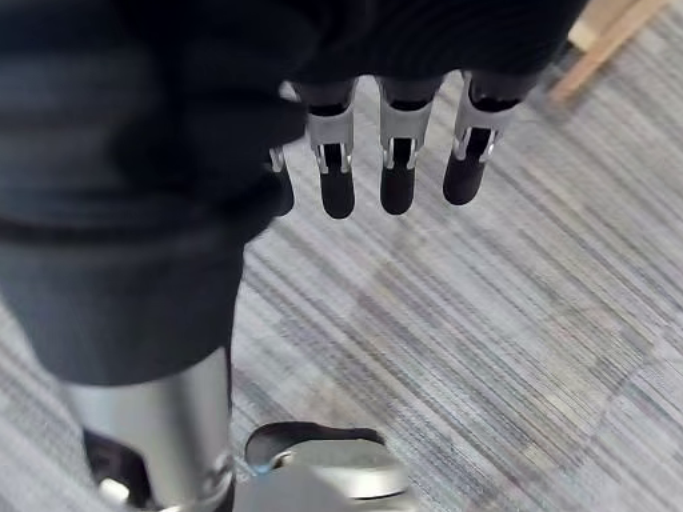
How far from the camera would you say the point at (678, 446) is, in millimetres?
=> 575 millimetres
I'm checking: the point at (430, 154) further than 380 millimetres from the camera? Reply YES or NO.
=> YES
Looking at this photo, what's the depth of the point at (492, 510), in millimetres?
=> 539 millimetres
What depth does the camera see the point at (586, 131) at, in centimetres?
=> 64 centimetres
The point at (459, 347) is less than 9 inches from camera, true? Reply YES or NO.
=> NO
